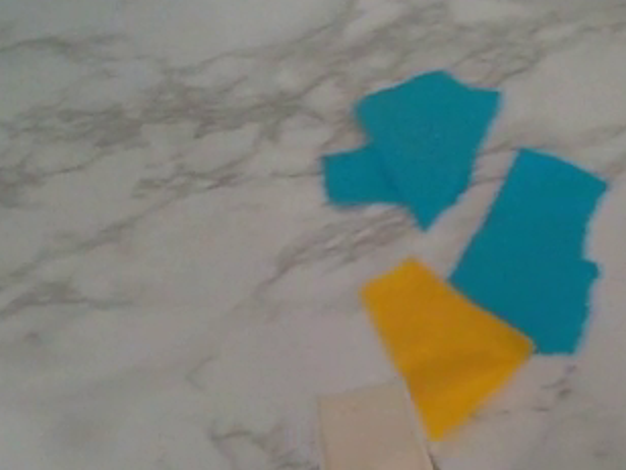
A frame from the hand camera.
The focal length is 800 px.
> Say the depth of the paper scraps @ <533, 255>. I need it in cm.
About 32.7 cm.
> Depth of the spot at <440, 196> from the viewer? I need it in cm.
About 35.6 cm.
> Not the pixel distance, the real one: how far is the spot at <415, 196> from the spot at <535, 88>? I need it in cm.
About 8.0 cm.
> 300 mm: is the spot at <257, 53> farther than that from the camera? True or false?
True.
